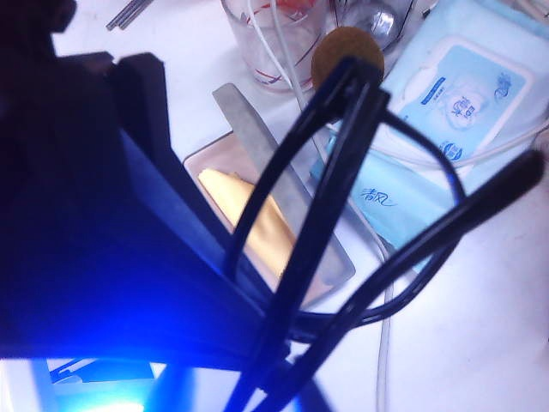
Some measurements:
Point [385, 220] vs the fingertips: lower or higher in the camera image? higher
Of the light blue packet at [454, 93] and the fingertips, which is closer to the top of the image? the light blue packet at [454, 93]
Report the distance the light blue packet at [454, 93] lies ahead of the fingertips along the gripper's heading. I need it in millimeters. 233
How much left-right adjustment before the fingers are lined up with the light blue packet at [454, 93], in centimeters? right 13.4
